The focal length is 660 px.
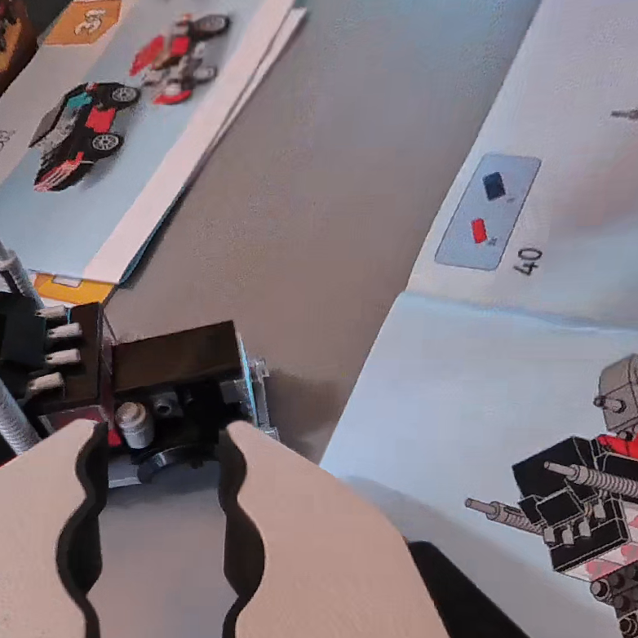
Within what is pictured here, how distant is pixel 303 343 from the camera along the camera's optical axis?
0.210m

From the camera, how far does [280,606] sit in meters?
0.078

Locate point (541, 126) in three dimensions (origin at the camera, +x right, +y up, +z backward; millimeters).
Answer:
(69, 57, -269)

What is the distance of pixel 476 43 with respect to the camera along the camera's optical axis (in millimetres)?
312

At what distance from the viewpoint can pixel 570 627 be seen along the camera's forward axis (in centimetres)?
14.6

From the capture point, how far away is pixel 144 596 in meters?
0.152

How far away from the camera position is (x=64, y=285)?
23.7 centimetres

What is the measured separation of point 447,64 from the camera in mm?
305

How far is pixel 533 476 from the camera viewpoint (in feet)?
0.567

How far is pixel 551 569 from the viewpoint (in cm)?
15.5
